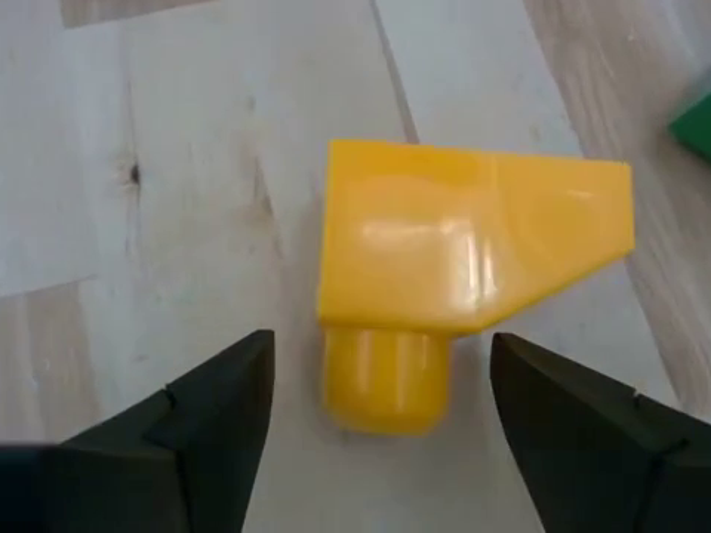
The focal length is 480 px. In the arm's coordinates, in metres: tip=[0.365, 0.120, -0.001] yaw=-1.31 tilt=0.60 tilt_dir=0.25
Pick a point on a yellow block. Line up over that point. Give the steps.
Yellow block: at (458, 259)
Going straight down, the gripper lands at: (385, 350)
Gap right in the image ≈ 0.011 m
Gap up in the image ≈ 0.016 m
Image right, in the arm's axes = (cos(yaw), sin(yaw)) = (cos(-1.31), sin(-1.31)) = (0.258, -0.966)
Image up, in the arm's axes = (-sin(yaw), cos(yaw)) = (0.966, 0.258)
Move = gap right × image right + gap up × image up = 0.011 × (0.258, -0.966) + 0.016 × (0.966, 0.258) = (0.018, -0.006) m
Target = tip + move = (0.365, 0.120) + (0.018, -0.006) = (0.383, 0.114) m
Length of the move = √(0.018² + (-0.006)²) = 0.019 m
Lined up before the move (within 0.02 m)? 0.019 < 0.02, so yes
